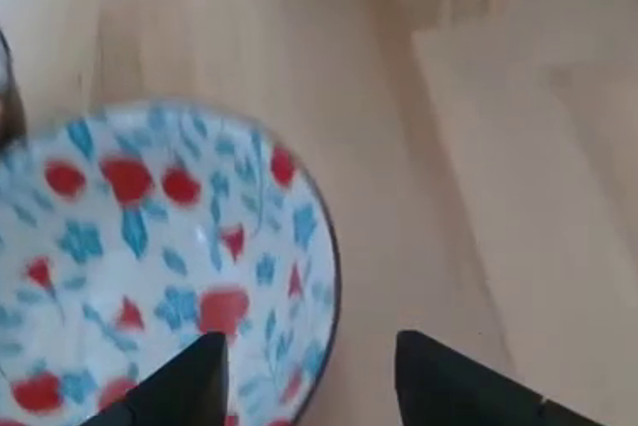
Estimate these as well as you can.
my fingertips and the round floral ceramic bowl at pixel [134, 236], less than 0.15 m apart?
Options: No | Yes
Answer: Yes
